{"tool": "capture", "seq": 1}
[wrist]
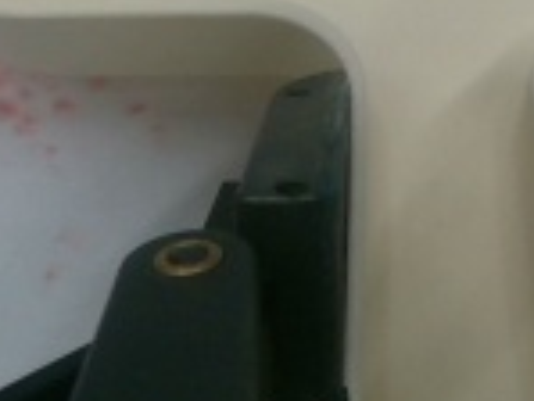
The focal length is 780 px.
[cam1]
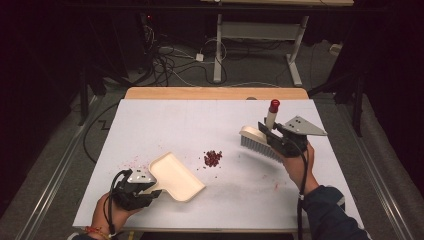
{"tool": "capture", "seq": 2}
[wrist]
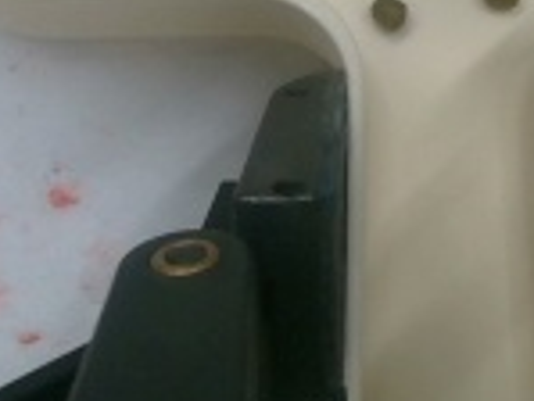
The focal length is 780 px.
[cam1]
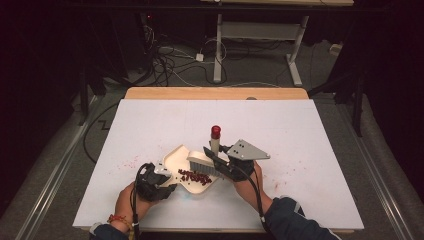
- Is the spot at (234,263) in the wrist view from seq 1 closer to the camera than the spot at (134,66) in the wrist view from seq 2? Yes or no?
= Yes
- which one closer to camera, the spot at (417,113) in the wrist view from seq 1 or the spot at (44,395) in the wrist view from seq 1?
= spot at (44,395) in the wrist view from seq 1
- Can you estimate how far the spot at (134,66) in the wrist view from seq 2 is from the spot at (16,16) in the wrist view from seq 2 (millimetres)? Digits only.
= 25
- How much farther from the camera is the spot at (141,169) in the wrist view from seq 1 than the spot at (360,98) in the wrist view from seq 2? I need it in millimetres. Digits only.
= 50
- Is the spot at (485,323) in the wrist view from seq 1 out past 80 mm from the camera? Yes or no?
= Yes
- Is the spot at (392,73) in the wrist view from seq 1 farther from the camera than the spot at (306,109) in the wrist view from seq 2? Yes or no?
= Yes
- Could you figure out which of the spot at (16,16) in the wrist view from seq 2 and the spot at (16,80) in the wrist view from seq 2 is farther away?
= spot at (16,80) in the wrist view from seq 2
